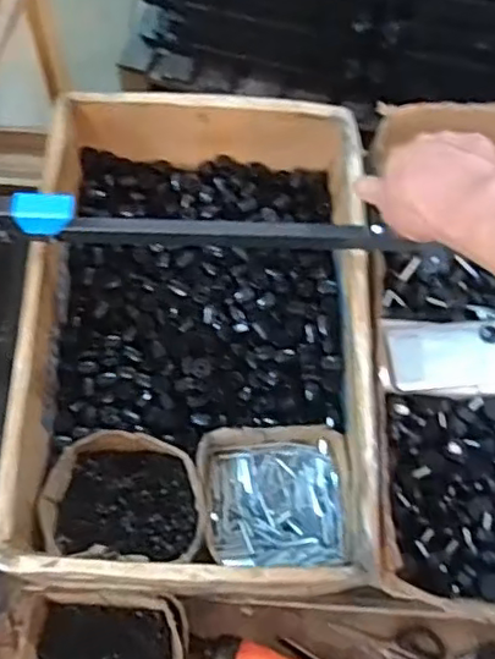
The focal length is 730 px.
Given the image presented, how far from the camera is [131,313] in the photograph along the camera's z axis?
2.896 ft

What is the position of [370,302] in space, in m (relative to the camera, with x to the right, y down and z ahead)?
(0.131, -0.029, 0.782)

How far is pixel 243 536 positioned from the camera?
2.554ft

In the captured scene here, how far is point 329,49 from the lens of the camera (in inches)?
63.75

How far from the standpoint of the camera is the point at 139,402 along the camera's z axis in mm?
838

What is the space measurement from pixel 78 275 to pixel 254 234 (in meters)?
0.24

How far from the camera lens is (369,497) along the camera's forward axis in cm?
67.9

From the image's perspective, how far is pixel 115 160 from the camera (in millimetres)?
911

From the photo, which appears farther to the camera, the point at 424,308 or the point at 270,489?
the point at 424,308

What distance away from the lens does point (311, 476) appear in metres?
0.81

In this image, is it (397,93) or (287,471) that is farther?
(397,93)

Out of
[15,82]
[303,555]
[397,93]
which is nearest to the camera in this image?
[303,555]

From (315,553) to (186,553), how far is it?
0.13m

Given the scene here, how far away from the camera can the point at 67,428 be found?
2.701 ft

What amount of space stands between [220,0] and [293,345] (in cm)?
109.5

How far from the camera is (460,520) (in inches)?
32.19

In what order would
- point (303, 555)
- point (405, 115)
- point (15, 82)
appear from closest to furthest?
point (303, 555)
point (405, 115)
point (15, 82)

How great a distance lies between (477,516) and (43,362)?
1.647ft

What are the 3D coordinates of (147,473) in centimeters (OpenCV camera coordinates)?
(-11.0, 15.8, 80.3)

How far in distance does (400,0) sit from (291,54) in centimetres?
30.5

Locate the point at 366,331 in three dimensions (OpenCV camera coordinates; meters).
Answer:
(0.120, 0.002, 0.741)

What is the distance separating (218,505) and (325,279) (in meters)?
0.29

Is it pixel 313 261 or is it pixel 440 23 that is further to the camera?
pixel 440 23
